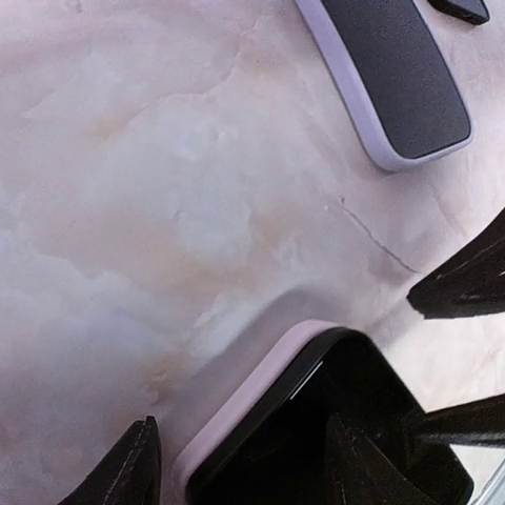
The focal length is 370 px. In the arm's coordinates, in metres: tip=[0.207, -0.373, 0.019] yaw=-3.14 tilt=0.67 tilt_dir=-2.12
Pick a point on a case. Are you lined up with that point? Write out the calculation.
Case: at (241, 411)
Going straight down, the gripper lands at: (241, 436)
Gap right in the picture ≈ 0.001 m
Gap up in the picture ≈ 0.006 m
Picture right, in the arm's axes = (cos(yaw), sin(yaw)) = (cos(-3.14), sin(-3.14)) = (-1.000, -0.002)
Picture up, in the arm's axes = (-sin(yaw), cos(yaw)) = (0.002, -1.000)
Move = gap right × picture right + gap up × picture up = 0.001 × (-1.000, -0.002) + 0.006 × (0.002, -1.000) = (-0.001, -0.006) m
Goal = tip + move = (0.207, -0.373) + (-0.001, -0.006) = (0.206, -0.379) m
Length of the move = √((-0.001)² + (-0.006)²) = 0.006 m
Lined up (within 0.02 m)? 0.006 < 0.02, so yes
